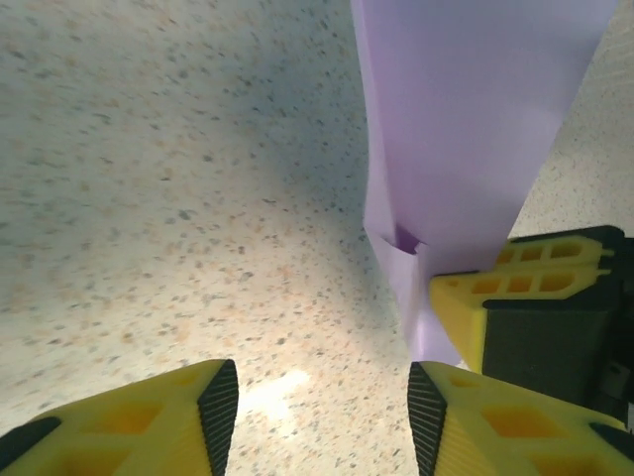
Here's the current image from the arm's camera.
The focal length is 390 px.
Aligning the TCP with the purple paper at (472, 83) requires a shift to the right.
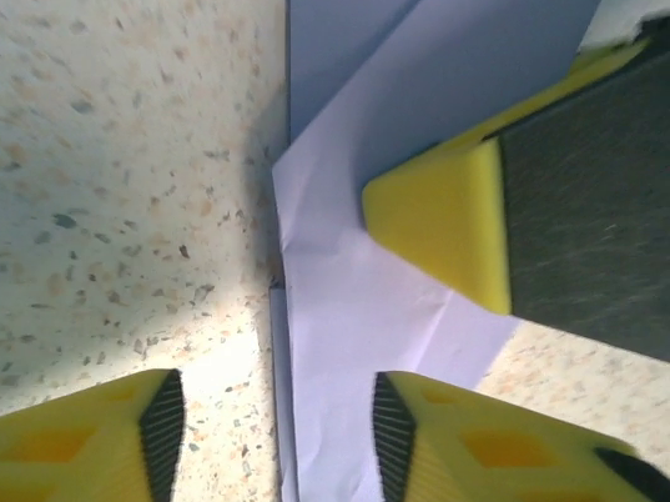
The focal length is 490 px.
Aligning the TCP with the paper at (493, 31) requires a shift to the right.
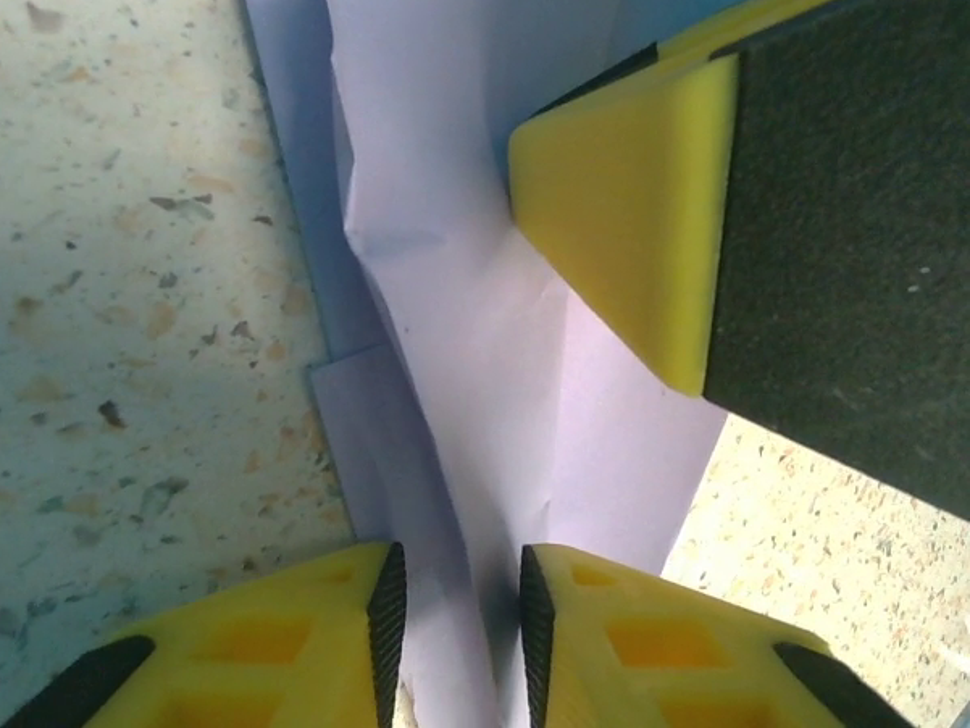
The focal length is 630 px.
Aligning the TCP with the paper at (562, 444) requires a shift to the right.
